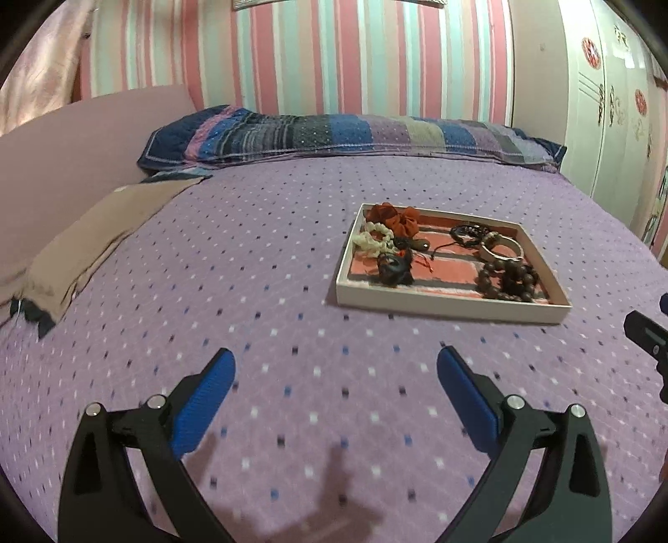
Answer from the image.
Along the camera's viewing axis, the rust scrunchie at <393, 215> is 41.6 cm out.
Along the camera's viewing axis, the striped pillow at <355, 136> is 94.3 cm out.
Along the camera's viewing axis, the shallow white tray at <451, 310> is 28.2 cm out.
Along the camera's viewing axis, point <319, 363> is 24.9 cm out.
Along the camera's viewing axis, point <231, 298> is 33.1 cm out.
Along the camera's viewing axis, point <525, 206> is 57.1 cm out.
